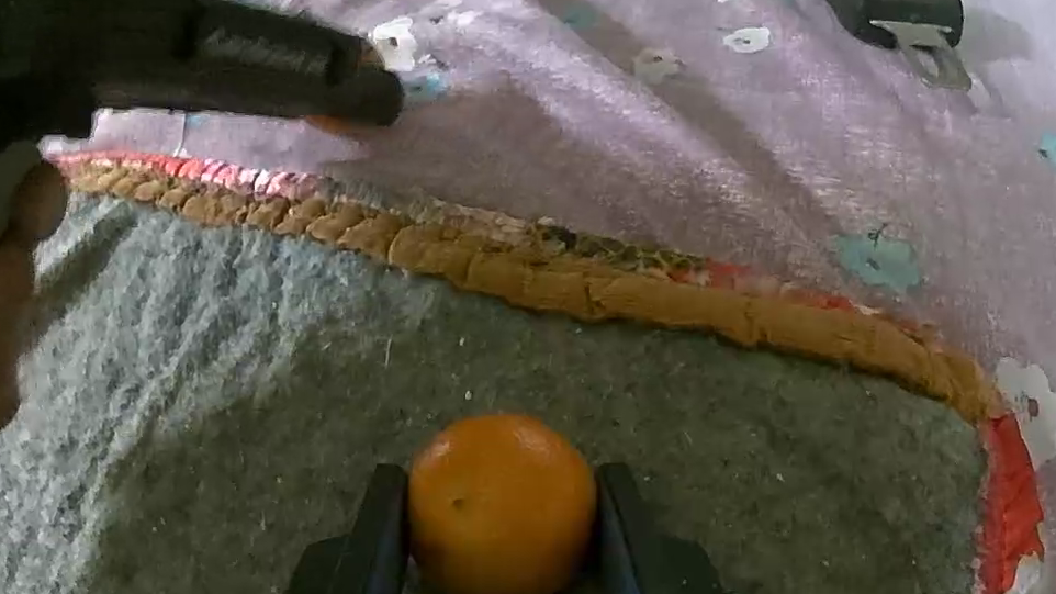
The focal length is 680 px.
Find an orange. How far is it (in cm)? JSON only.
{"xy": [503, 499], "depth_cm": 10.4}
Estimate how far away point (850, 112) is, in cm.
18.7
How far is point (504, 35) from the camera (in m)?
0.215
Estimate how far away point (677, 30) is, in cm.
23.4
